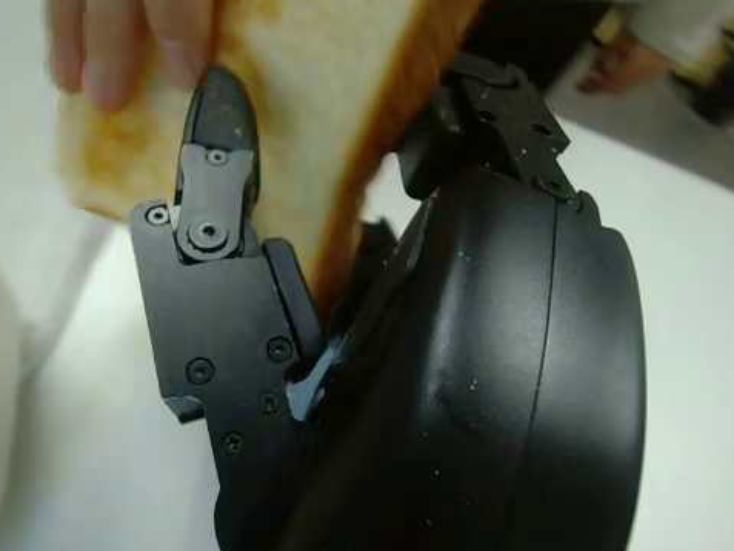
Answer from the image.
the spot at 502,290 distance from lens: 6.9 centimetres
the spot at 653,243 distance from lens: 44.2 centimetres
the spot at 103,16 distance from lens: 10.9 centimetres
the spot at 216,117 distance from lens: 8.8 centimetres
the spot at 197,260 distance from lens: 7.6 centimetres
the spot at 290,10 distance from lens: 10.3 centimetres
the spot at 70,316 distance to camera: 20.1 centimetres
